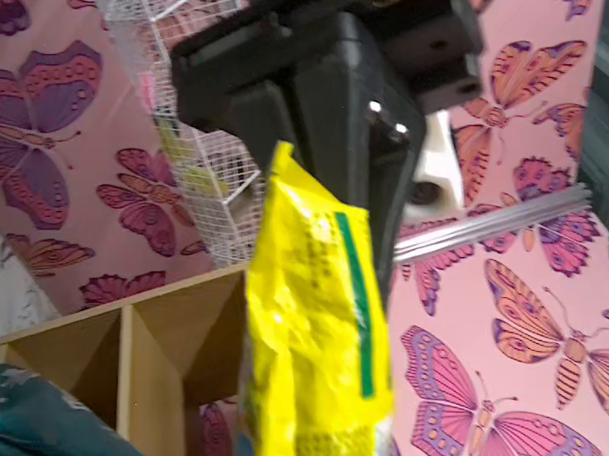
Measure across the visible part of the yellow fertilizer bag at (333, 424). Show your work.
True span: about 3.8 cm
Opposite edges: (240, 419), (389, 427)
Span in the image = sqrt((389 - 240)^2 + (427 - 419)^2) = 149 px
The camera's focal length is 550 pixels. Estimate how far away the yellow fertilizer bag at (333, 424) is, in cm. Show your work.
Depth = focal length * true span / span in the image = 550 * 3.8 / 149 = 14.0 cm
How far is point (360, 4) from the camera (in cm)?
15.8
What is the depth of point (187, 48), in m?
0.18
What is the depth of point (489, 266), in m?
1.02
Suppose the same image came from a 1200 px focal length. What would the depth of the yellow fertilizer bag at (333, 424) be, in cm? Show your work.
Depth = focal length * true span / span in the image = 1200 * 3.8 / 149 = 30.6 cm
